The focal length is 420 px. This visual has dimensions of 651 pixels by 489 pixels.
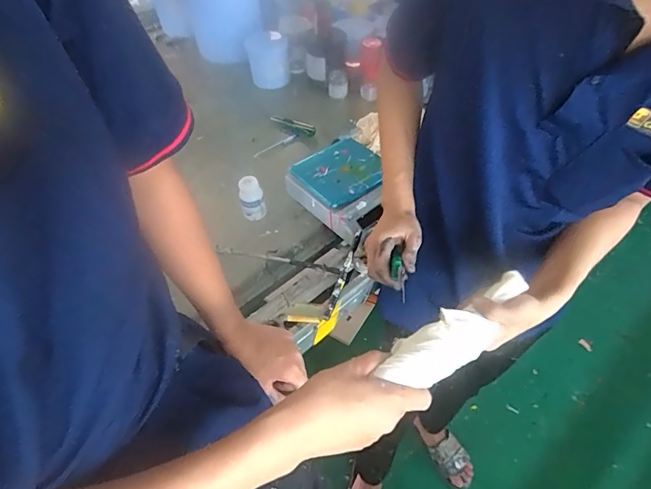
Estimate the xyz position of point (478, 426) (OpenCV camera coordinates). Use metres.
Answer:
(0.500, 0.593, 1.374)

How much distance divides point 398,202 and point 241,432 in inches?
15.54

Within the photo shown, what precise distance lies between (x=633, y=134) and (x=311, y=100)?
90.2 centimetres

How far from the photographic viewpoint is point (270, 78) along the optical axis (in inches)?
49.42

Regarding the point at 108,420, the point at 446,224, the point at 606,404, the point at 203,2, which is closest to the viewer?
the point at 108,420

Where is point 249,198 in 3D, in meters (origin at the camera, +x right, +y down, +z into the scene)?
(-0.154, -0.093, 0.860)

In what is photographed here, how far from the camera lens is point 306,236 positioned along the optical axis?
2.839ft

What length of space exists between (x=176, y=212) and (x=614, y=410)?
1567mm

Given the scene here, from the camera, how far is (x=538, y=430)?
1.358 m

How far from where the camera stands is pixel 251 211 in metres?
0.874

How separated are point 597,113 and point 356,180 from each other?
46.1 cm

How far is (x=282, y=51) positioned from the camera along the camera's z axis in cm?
124.7

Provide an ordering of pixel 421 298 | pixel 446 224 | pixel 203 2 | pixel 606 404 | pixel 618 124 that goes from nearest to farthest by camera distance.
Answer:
pixel 618 124 < pixel 446 224 < pixel 421 298 < pixel 203 2 < pixel 606 404

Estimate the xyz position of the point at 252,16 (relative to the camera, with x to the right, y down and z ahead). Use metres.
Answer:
(-0.215, -0.673, 1.244)

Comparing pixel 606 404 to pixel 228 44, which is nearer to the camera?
pixel 228 44

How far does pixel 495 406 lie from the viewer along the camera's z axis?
1.406 m

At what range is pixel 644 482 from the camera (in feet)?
4.159

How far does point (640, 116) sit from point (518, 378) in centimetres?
120.0

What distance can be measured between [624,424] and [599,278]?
0.606 m

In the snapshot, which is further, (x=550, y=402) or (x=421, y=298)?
(x=550, y=402)

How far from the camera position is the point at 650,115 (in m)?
0.461

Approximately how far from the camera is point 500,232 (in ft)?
2.039

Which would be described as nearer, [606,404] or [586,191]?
[586,191]
